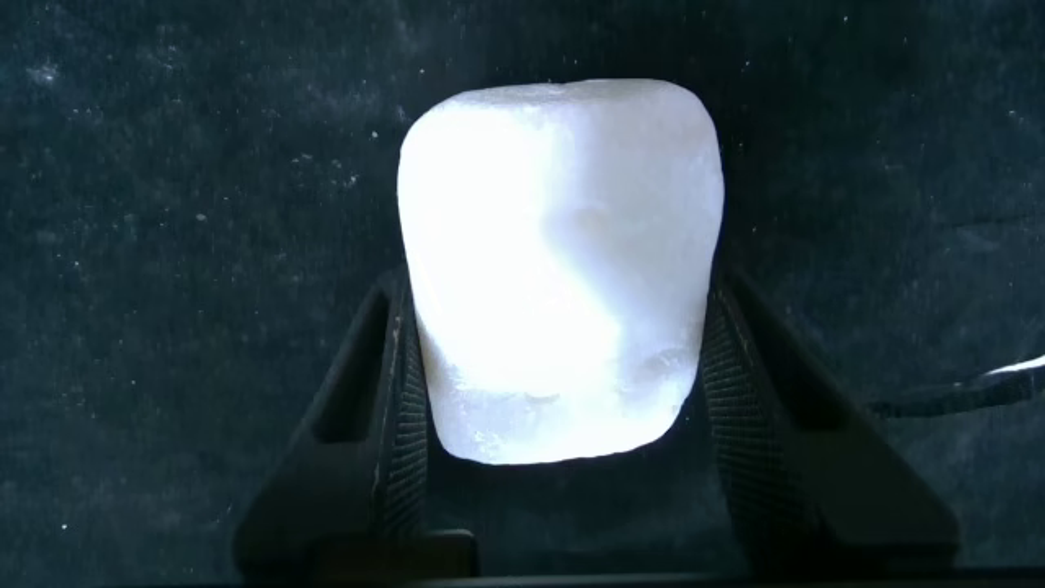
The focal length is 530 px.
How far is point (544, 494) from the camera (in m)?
0.159
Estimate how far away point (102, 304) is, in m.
0.113
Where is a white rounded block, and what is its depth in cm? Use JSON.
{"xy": [560, 177], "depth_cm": 9.2}
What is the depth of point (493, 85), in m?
0.098
